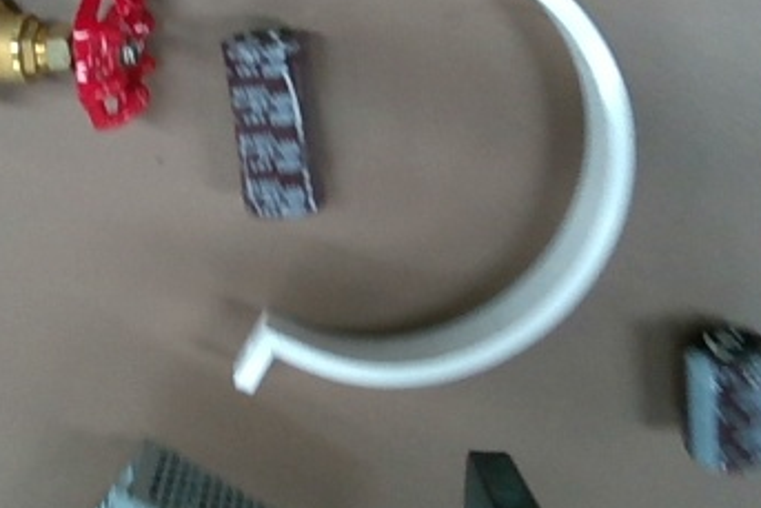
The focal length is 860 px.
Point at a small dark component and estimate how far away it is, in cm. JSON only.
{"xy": [265, 63], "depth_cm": 28.1}
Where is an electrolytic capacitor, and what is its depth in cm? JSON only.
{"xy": [728, 358], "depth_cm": 30.9}
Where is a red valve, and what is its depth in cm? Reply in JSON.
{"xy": [112, 21], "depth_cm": 26.7}
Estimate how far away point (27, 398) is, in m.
0.348
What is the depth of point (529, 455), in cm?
34.8
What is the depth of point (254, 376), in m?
0.316
